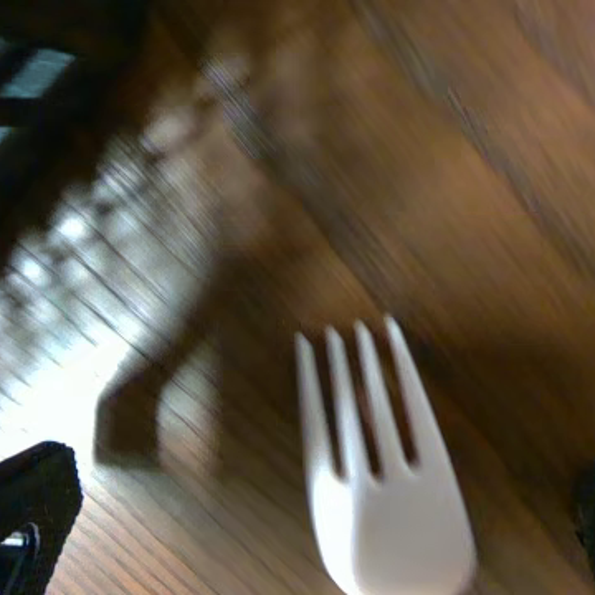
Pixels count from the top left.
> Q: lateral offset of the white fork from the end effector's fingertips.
right by 1.3 cm
